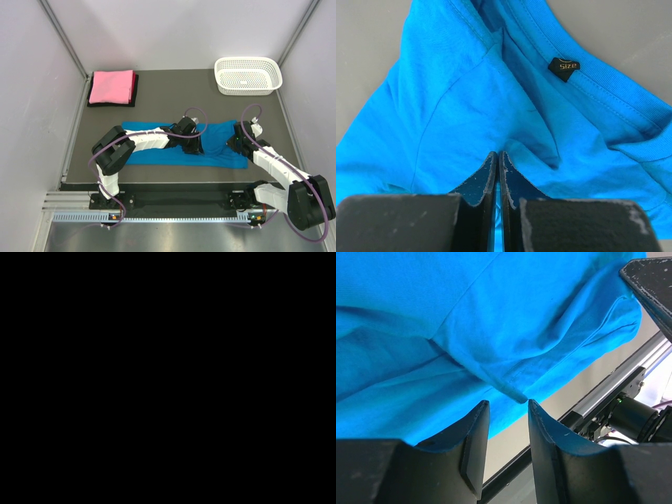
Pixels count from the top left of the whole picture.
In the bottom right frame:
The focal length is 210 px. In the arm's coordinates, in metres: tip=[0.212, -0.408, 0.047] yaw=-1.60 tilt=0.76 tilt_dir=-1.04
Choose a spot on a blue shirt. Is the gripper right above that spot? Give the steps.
Blue shirt: at (493, 331)
Where the gripper would land: (489, 390)
Gap right in the image ≈ 0.002 m
Gap up in the image ≈ 0.050 m
Image right, in the arm's axes = (cos(yaw), sin(yaw)) = (cos(-1.60), sin(-1.60)) = (-0.029, -1.000)
Image up, in the arm's axes = (-sin(yaw), cos(yaw)) = (1.000, -0.029)
Move = gap right · image right + gap up · image up = 0.002 · (-0.029, -1.000) + 0.050 · (1.000, -0.029) = (0.050, -0.003) m
New position = tip + move = (0.212, -0.408) + (0.050, -0.003) = (0.262, -0.411) m
Length of the move = √(0.050² + (-0.003)²) = 0.050 m
Lined up (within 0.02 m)? 0.050 ≥ 0.02, so no
